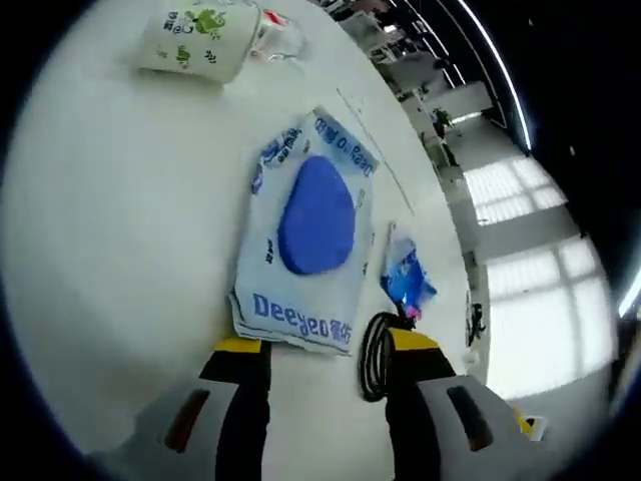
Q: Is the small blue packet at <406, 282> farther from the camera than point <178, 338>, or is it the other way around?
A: The small blue packet at <406, 282> is the more distant one.
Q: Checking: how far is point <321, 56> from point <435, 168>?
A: I'd say 2.727 metres.
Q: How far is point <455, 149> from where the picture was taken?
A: 4.447 metres or so.
